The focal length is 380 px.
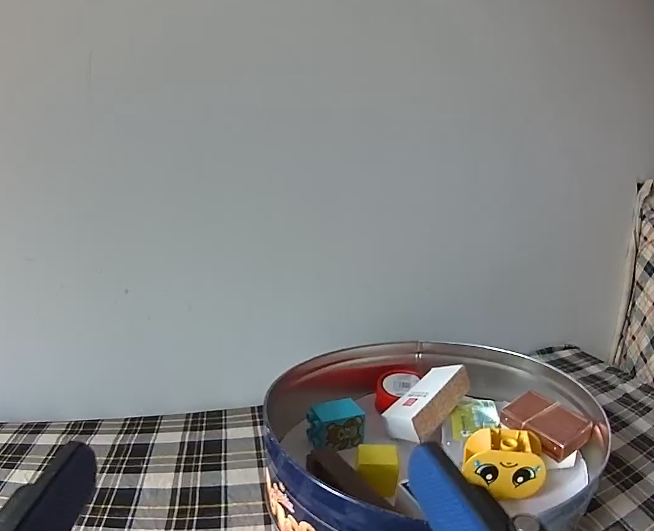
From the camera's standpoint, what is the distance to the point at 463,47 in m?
0.427

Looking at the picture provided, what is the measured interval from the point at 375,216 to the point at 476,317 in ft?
0.623

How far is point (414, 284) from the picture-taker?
434mm

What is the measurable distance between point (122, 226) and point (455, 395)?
0.357 metres

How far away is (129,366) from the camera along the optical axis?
350mm

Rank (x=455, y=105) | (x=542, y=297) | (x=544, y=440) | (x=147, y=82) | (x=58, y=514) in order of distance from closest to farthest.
(x=58, y=514) < (x=544, y=440) < (x=147, y=82) < (x=455, y=105) < (x=542, y=297)

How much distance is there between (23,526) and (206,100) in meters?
0.394

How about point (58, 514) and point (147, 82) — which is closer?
point (58, 514)

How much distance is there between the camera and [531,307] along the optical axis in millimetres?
494

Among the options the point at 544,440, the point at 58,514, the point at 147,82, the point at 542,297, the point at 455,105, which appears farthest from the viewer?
the point at 542,297

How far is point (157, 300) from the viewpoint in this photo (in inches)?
14.11

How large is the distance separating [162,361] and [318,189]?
0.809 ft

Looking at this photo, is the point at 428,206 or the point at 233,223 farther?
the point at 428,206

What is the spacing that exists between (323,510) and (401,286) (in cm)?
30.4

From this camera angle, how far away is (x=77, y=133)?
324mm

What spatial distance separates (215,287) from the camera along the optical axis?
1.226 ft

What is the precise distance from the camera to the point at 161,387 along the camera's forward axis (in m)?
0.360

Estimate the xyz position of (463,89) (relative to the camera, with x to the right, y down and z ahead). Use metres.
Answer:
(0.185, -0.233, 0.432)

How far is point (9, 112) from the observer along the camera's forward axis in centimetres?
29.5

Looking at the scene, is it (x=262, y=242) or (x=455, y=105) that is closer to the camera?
(x=262, y=242)

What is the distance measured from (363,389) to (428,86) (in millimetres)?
362

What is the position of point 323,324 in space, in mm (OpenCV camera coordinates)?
(-4, 64, 405)

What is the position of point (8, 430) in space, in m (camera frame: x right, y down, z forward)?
(-0.353, 0.173, 0.279)
